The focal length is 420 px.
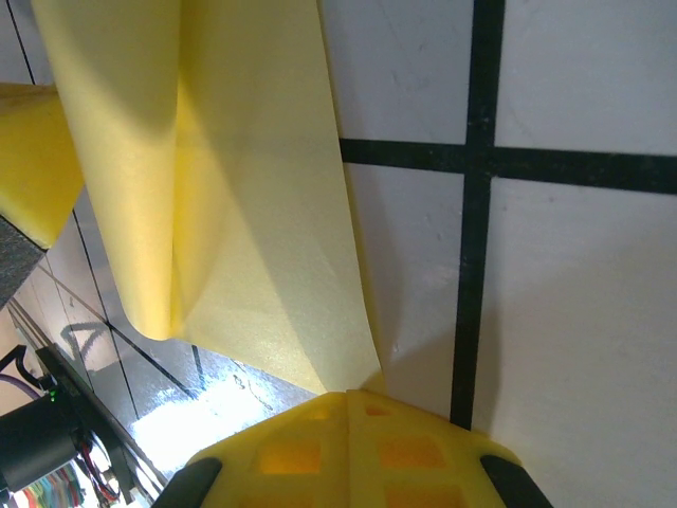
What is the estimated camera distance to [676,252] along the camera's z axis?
44mm

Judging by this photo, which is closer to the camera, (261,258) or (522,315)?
(522,315)

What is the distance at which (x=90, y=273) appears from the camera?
21.4 centimetres

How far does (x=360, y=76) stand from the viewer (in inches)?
2.51

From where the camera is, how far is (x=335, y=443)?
6.7cm

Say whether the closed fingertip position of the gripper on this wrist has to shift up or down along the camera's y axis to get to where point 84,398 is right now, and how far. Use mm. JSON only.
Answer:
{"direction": "down", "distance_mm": 88}

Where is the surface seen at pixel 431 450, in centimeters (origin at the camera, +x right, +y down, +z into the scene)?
(1.5, 3.2, 6.9)

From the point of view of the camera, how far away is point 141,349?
19.7cm

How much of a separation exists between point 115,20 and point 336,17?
37 mm

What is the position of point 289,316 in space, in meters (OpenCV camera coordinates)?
(-0.011, 0.014, 0.097)

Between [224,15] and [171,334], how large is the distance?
0.369ft

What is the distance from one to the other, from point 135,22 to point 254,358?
0.083m

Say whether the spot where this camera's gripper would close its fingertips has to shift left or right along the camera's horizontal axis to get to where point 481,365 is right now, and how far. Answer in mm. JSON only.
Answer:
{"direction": "right", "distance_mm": 21}

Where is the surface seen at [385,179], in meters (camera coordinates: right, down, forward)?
(0.008, -0.013, 0.067)

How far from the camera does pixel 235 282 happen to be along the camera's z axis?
109 mm

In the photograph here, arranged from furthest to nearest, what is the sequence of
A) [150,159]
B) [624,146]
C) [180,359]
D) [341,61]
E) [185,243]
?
1. [180,359]
2. [185,243]
3. [150,159]
4. [341,61]
5. [624,146]

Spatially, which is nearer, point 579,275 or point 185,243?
point 579,275

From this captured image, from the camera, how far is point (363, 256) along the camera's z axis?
76 mm

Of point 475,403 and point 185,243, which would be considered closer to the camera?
point 475,403

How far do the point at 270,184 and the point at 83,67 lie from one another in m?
0.038

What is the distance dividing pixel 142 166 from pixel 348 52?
0.170 ft

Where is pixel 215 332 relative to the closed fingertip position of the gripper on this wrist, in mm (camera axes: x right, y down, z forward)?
(-40, -12, 35)

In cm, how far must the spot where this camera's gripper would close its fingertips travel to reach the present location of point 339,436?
2.4

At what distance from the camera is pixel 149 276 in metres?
0.117

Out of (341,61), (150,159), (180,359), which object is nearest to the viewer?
(341,61)

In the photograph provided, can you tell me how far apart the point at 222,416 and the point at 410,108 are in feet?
0.428

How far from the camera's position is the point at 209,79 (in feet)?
0.284
